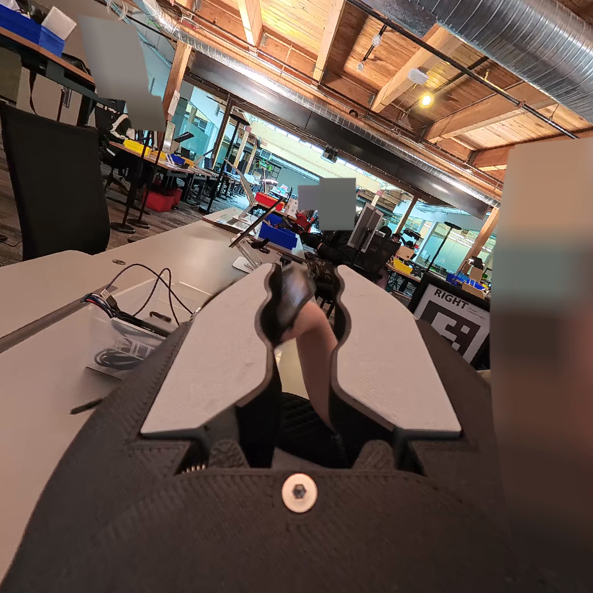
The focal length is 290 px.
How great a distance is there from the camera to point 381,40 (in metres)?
3.621

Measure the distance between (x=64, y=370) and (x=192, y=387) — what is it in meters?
0.484

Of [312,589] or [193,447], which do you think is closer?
[312,589]

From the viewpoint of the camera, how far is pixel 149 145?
13.225 feet

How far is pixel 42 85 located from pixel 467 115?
20.539 feet

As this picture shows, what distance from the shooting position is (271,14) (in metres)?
4.572

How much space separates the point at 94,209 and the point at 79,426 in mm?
978

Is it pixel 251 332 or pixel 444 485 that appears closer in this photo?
pixel 444 485

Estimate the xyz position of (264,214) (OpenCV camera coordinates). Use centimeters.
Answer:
(-15.8, -43.7, 156.0)

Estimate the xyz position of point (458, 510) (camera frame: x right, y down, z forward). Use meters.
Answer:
(0.026, 0.035, 0.048)

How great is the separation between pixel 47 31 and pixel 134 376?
253.9 centimetres

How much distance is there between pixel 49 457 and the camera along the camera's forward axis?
1.095 ft

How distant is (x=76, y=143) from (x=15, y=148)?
10.38 inches

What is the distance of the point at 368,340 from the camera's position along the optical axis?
3.37 inches

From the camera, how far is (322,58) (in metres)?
4.376

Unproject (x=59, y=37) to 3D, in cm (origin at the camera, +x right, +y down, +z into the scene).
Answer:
(-136.7, -151.0, 173.7)

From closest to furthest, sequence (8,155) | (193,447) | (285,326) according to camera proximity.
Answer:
(193,447) < (285,326) < (8,155)

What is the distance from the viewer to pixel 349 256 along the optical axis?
229.5 centimetres

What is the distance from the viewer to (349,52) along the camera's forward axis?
4.540 m

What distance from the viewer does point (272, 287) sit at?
0.374 feet

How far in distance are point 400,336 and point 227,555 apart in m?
0.064

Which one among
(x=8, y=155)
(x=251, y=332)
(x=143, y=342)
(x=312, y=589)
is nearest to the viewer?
(x=312, y=589)
